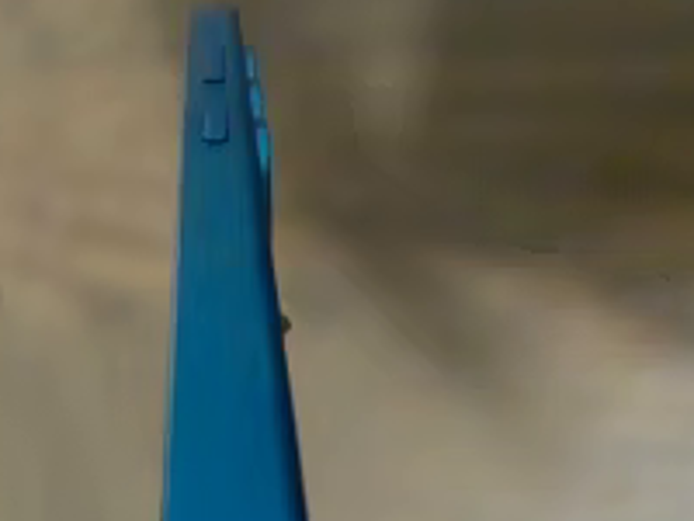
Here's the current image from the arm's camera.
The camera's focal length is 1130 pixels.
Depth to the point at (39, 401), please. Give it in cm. Along the camera's viewing axis, the point at (39, 401) is 33.3 cm out.
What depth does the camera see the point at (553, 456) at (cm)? The point at (553, 456) appears at a camera distance of 19.5 cm.
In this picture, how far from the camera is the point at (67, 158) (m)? In camera coordinates, the point at (67, 158) has a depth of 0.319 m.
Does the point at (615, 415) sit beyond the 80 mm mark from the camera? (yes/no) Yes.
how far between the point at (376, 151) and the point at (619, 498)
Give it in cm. The straight-line distance between the point at (376, 151) and the point at (619, 498) is 8.2 cm.
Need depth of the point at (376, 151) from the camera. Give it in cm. In camera coordinates, the point at (376, 151) has a depth of 22.7 cm.
